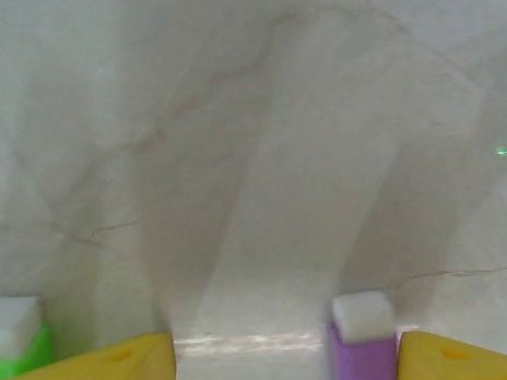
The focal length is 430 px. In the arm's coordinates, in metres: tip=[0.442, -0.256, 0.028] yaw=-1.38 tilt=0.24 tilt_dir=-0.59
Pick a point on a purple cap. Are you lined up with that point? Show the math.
Purple cap: at (362, 372)
Going straight down, the gripper lands at: (282, 343)
Gap right in the image ~ 0.015 m
Gap up in the image ~ -0.002 m
Image right, in the arm's axes = (cos(yaw), sin(yaw)) = (cos(-1.38), sin(-1.38)) = (0.190, -0.982)
Image up, in the arm's axes = (-sin(yaw), cos(yaw)) = (0.982, 0.190)
Move = gap right * image right + gap up * image up = 0.015 * (0.190, -0.982) + (-0.002) * (0.982, 0.190) = (0.001, -0.015) m
Target = tip + move = (0.442, -0.256) + (0.001, -0.015) = (0.443, -0.271) m
Distance to move = sqrt(0.001**2 + (-0.015)**2) = 0.015 m
Lined up (within 0.02 m)? 0.015 < 0.02, so yes
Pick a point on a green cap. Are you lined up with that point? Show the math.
Green cap: at (2, 351)
Going straight down, the gripper lands at: (282, 343)
Gap right in the image ~ -0.054 m
Gap up in the image ~ 0.010 m
Image right, in the arm's axes = (cos(yaw), sin(yaw)) = (cos(-1.38), sin(-1.38)) = (0.190, -0.982)
Image up, in the arm's axes = (-sin(yaw), cos(yaw)) = (0.982, 0.190)
Move = gap right * image right + gap up * image up = -0.054 * (0.190, -0.982) + 0.010 * (0.982, 0.190) = (0.000, 0.055) m
Target = tip + move = (0.442, -0.256) + (0.000, 0.055) = (0.442, -0.201) m
Distance to move = sqrt(0.000**2 + 0.055**2) = 0.055 m
Lined up (within 0.02 m)? 0.055 >= 0.02, so no
